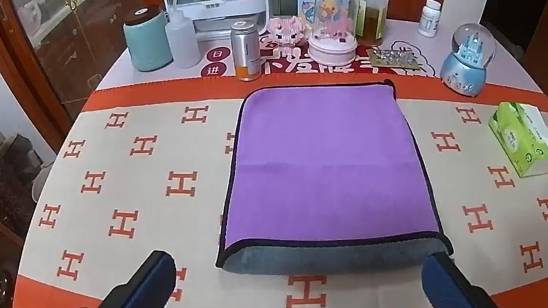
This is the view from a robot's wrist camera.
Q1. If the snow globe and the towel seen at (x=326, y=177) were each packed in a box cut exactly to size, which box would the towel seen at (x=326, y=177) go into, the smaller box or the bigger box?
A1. the bigger box

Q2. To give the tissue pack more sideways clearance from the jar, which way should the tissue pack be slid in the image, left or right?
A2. right

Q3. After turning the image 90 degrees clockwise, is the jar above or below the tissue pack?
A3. above

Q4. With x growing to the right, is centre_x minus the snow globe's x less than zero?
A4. yes

